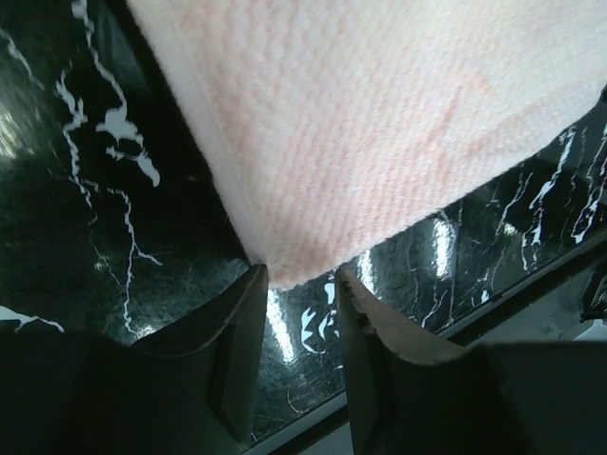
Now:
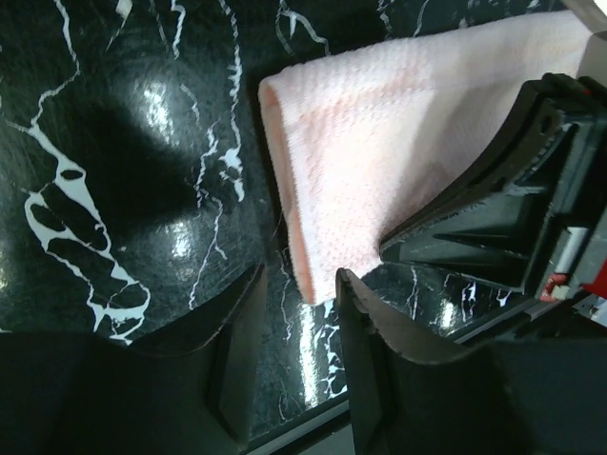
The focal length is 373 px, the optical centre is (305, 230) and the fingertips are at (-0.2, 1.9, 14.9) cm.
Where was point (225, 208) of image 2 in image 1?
[135, 201]
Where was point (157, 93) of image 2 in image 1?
out of view
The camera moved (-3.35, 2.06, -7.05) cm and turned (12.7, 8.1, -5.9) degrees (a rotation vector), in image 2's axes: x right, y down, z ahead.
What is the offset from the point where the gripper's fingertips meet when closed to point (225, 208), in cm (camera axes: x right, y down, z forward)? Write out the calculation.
Same point in image 1: (135, 201)
Lens distortion: small
Without the rotation = (135, 201) rotated by (-12.7, -8.1, 5.9) degrees = (66, 263)
Shift in x = 66 - 225 = -159 px
Pixels from centre = 66 - 305 = -239 px
Depth = (focal length * move right - pixels from centre * move ahead) / shift = (373 * (-3.35) - (-239) * (-7.05)) / (-159) = (-1249.55 - 1684.95) / (-159) = -2934.5 / (-159) = 18.5 cm
Right of the camera = (x - centre x) * depth / focal length = (225 - 305) * 18.5 / 373 = -4.0 cm
Down from the camera = (y - centre y) * depth / focal length = (208 - 230) * 18.5 / 373 = -1.1 cm
Offset = (right, down, depth) - fingertips = (-4.0, -1.1, 18.5) - (-0.2, 1.9, 14.9) = (-3.8, -3.0, 3.6) cm
Is that point where the fingertips would close? no
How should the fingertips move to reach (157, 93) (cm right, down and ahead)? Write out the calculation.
Same point in image 1: out of view, so can't triangulate
Depth by eye ~ 15.0 cm
Right of the camera = (x - centre x) * depth / focal length = (157 - 305) * 15.0 / 373 = -6.0 cm
Down from the camera = (y - centre y) * depth / focal length = (93 - 230) * 15.0 / 373 = -5.5 cm
Offset = (right, down, depth) - fingertips = (-6.0, -5.5, 15.0) - (-0.2, 1.9, 14.9) = (-5.8, -7.4, 0.1) cm
Is that point where the fingertips would close? no
